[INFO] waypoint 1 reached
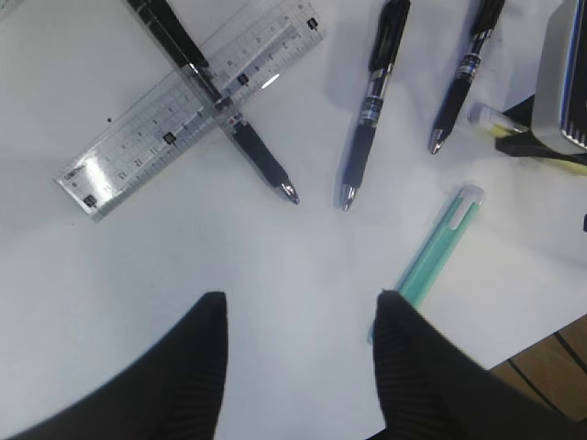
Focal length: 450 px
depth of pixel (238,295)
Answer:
25.7 centimetres
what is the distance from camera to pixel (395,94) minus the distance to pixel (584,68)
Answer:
8.5 centimetres
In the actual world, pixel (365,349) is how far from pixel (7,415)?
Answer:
19.7 centimetres
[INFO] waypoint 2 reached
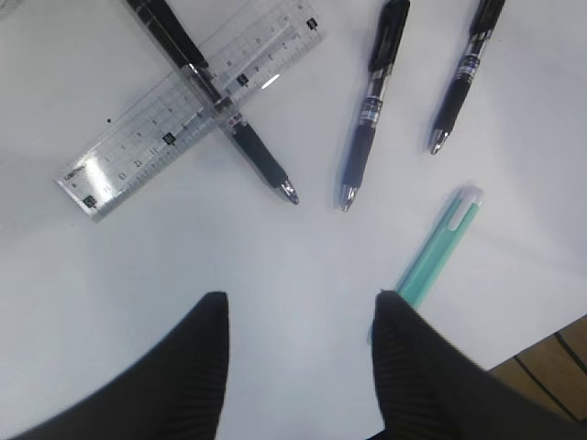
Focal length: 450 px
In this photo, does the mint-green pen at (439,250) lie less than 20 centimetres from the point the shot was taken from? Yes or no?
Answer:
No
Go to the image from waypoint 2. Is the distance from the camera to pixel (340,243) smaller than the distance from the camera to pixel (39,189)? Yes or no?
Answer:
No
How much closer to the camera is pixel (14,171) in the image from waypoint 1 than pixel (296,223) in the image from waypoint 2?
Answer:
5.5 centimetres
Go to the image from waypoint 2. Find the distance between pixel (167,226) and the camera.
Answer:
24.1 centimetres
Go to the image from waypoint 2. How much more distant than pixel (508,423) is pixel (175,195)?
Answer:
17.7 centimetres
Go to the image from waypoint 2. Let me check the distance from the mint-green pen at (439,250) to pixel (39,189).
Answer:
23.6 centimetres
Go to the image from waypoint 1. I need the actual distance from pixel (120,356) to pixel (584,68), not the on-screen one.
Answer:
26.5 centimetres
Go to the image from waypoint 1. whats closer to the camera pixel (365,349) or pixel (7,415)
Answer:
Pixel (7,415)
